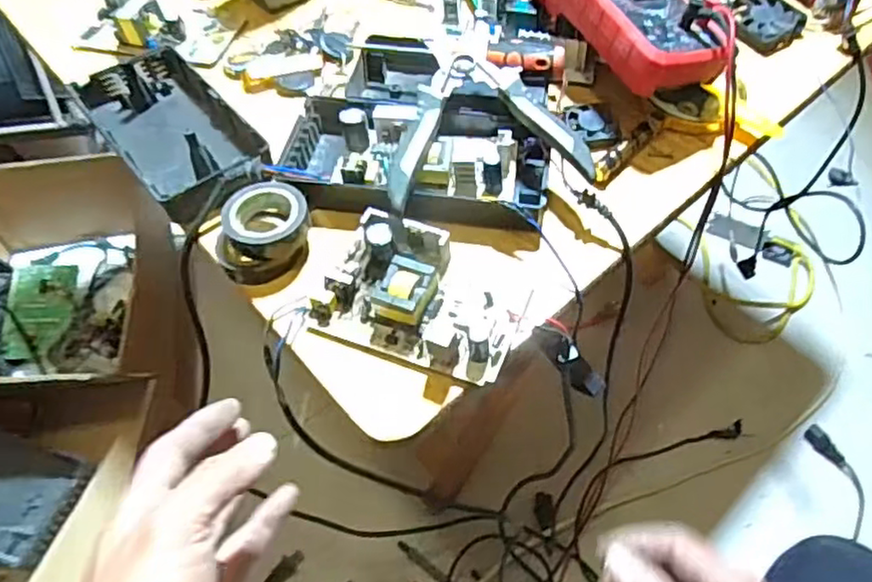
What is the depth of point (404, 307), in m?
0.380
